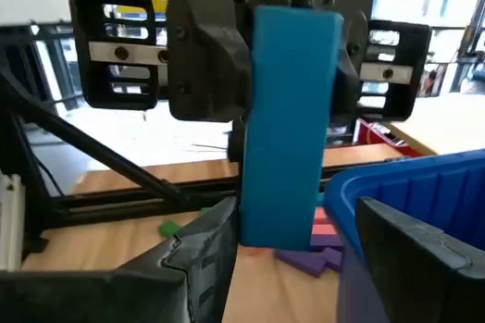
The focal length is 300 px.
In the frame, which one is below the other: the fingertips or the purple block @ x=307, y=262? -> The purple block @ x=307, y=262.
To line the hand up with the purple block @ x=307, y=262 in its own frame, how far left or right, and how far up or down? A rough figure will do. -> 0.04 meters to the right, 0.23 meters down.
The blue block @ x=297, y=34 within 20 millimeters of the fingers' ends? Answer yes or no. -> No.
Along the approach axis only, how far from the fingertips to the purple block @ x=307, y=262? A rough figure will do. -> 0.25 meters.
